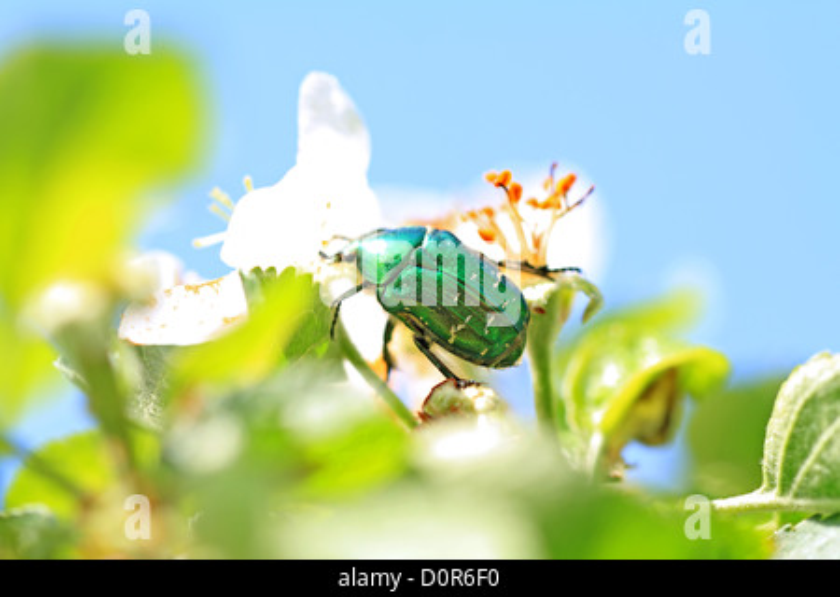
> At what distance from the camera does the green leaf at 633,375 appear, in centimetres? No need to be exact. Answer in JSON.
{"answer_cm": 15}
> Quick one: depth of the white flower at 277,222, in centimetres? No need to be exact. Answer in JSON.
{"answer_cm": 13}
